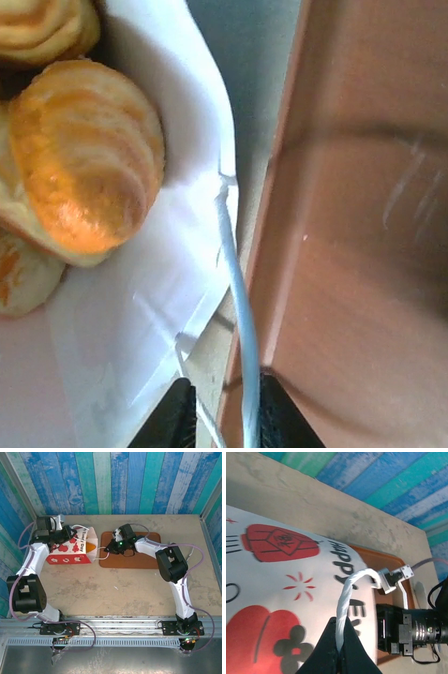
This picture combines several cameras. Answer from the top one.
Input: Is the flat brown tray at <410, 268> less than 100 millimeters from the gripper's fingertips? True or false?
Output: true
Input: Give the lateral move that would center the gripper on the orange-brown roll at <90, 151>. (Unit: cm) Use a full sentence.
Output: The left/right gap between the gripper fingers and the orange-brown roll at <90, 151> measures 4.1 centimeters to the left.
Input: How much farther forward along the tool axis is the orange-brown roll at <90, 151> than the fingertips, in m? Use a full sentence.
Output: The remaining forward travel before the fingers are even with the orange-brown roll at <90, 151> is 0.057 meters.
